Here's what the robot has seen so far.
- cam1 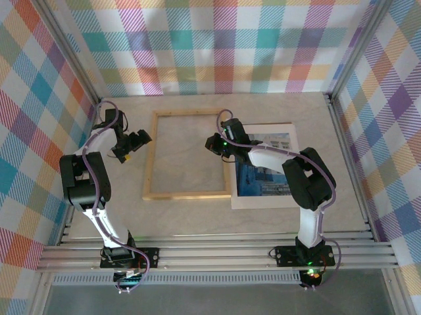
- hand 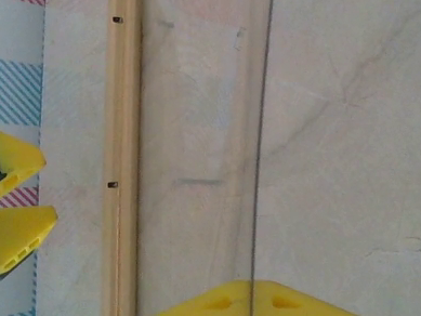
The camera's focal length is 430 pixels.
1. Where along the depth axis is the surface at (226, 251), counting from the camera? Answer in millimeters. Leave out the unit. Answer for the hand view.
250
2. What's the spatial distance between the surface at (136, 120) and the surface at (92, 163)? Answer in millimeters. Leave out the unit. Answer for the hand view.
110
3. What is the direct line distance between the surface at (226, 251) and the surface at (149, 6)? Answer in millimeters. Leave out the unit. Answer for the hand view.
199
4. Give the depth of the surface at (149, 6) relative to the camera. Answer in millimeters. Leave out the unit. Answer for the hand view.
332
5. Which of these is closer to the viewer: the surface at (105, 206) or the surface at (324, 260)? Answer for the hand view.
surface at (324, 260)
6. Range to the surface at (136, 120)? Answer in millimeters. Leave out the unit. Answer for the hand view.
333
